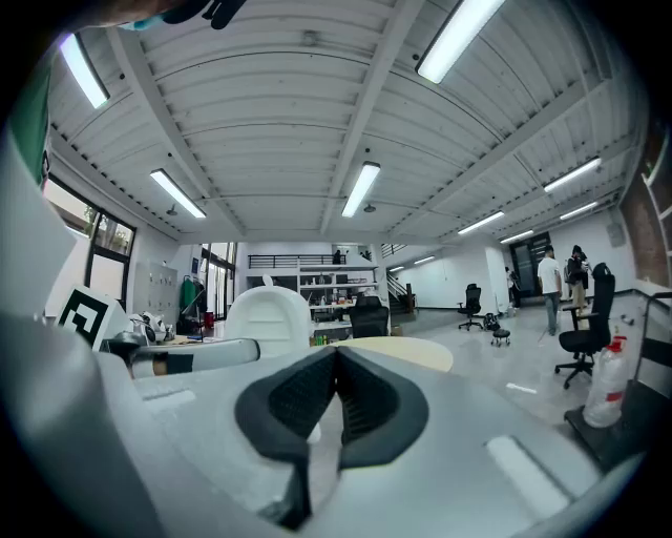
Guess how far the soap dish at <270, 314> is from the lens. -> Approximately 0.163 metres
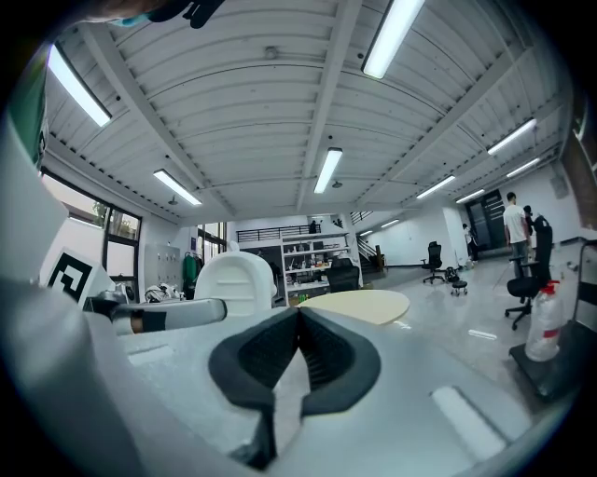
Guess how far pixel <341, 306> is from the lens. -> Approximately 1.139 metres
